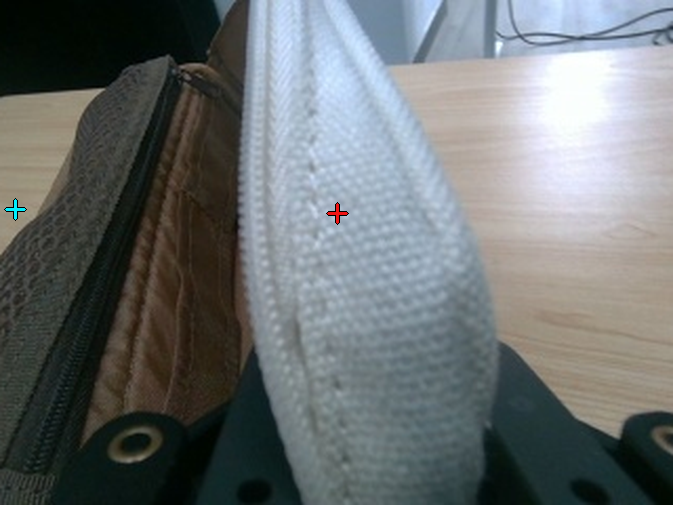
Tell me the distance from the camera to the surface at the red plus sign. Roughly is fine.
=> 65 mm
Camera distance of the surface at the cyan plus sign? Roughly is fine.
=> 365 mm
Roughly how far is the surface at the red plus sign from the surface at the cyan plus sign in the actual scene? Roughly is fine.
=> 402 mm
